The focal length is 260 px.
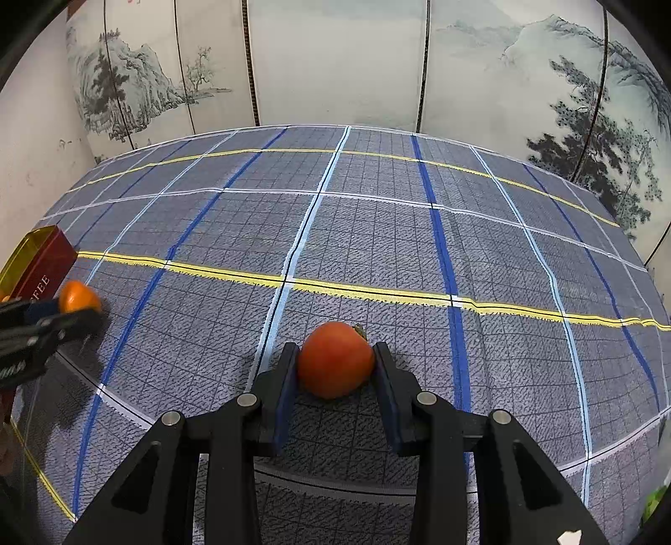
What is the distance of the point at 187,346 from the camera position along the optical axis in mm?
129

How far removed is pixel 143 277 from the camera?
0.534ft

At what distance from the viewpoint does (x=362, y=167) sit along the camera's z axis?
0.259 metres

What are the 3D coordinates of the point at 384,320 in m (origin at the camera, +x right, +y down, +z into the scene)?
(0.028, 0.019, 0.139)

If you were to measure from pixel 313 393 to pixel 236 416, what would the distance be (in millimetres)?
45

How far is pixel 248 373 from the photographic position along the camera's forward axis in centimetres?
12.0

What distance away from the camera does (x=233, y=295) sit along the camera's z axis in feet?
0.496

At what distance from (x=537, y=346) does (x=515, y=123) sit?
667 mm

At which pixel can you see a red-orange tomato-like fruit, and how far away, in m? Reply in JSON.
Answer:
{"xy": [336, 359], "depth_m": 0.098}

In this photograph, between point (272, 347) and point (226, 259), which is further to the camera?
point (226, 259)

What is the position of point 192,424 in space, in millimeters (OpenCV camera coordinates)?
(-46, 46, 67)

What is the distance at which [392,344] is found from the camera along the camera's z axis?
0.129 m

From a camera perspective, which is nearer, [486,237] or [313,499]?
[313,499]

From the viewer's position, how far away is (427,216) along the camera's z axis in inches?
7.86

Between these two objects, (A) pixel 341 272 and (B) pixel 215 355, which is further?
(A) pixel 341 272

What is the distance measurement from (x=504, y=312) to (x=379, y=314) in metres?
0.084

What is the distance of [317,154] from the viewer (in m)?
0.284

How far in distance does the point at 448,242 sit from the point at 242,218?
0.167 meters
